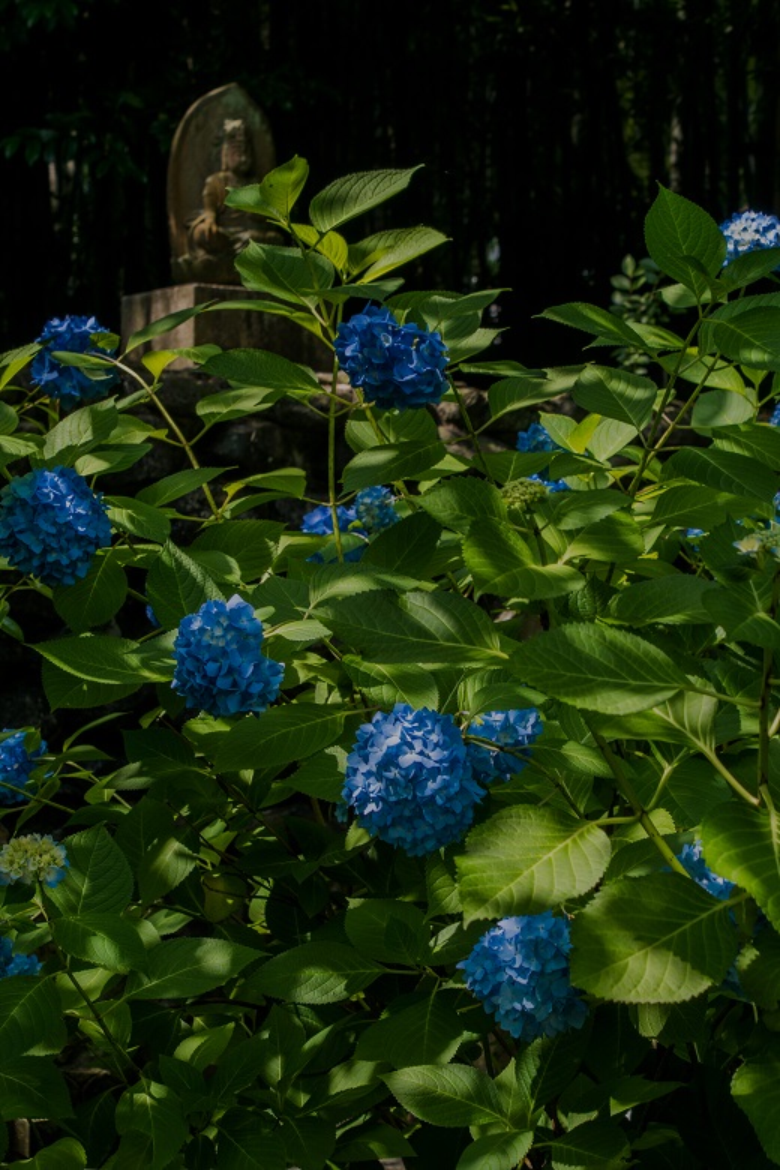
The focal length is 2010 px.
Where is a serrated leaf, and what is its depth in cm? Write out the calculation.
Pixel: (651, 941)
Endpoints: (572, 951), (734, 930)
Size in the image = √((734 − 572)² + (951 − 930)²) = 163 px
Physical size ≈ 15.6 cm
Depth = focal length × physical size / size in the image = 2010 × 15.6 / 163 = 192.4 cm
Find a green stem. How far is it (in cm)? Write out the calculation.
Pixel: (633, 798)
Endpoints: (581, 711), (684, 876)
Size in the image = √((684 − 581)² + (876 − 711)²) = 195 px
Physical size ≈ 20.3 cm
Depth = focal length × physical size / size in the image = 2010 × 20.3 / 195 = 209.2 cm
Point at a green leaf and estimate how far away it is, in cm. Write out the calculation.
Pixel: (416, 629)
Endpoints: (317, 615), (497, 639)
Size in the image = √((497 − 317)² + (639 − 615)²) = 182 px
Physical size ≈ 19.1 cm
Depth = focal length × physical size / size in the image = 2010 × 19.1 / 182 = 210.9 cm
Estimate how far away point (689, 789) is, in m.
2.242
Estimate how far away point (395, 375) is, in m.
2.367
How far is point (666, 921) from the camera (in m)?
1.940
